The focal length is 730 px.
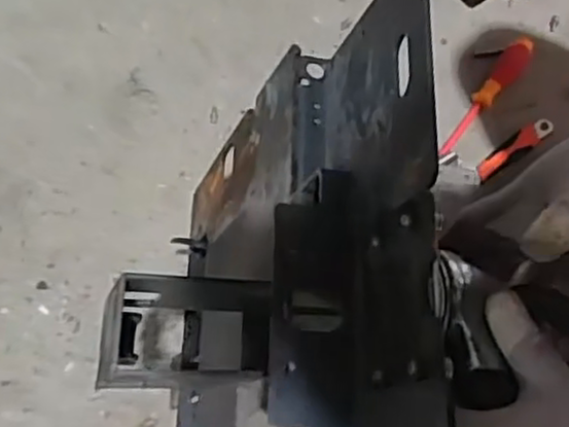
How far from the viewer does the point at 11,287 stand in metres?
0.927

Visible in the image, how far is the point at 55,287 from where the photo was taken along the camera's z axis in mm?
921

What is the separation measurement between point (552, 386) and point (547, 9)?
734 mm

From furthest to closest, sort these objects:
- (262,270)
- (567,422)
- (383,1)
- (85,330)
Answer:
1. (85,330)
2. (262,270)
3. (383,1)
4. (567,422)

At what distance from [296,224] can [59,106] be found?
0.656m

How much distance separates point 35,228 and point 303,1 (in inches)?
18.22

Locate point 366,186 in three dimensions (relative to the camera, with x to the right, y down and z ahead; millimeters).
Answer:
(52, -17, 449)

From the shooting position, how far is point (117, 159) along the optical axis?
0.970 meters

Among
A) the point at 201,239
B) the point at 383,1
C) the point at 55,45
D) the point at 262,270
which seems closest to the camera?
the point at 383,1

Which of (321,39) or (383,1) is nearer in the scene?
(383,1)

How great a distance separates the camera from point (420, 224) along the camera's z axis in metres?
0.392

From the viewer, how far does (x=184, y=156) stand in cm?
95.6

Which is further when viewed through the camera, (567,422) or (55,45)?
(55,45)

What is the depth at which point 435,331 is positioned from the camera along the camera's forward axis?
0.376 meters

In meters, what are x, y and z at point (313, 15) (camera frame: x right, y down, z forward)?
(0.041, -0.274, 0.994)

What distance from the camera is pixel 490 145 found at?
2.972 feet

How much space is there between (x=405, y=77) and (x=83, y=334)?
0.618m

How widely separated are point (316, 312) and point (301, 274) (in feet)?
0.078

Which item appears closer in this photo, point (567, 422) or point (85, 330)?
point (567, 422)

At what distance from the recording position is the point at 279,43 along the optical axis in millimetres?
979

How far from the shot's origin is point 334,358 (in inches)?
16.85

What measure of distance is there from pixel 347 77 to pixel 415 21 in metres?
0.106

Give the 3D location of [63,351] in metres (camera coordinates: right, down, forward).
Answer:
(-0.256, 0.160, 0.898)
